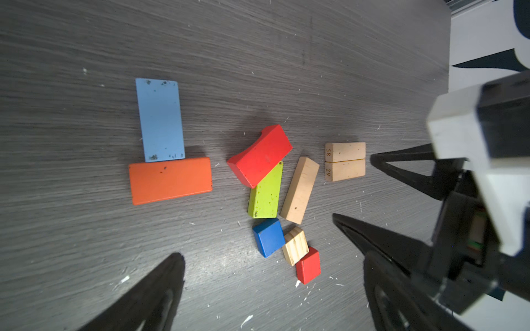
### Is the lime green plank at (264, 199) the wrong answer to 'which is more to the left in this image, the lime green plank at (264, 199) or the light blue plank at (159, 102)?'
Yes

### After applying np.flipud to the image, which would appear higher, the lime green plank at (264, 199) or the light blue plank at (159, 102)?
The lime green plank

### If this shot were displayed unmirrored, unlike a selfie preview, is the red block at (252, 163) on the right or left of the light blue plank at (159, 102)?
Right

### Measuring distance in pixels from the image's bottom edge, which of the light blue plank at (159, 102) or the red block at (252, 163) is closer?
The red block

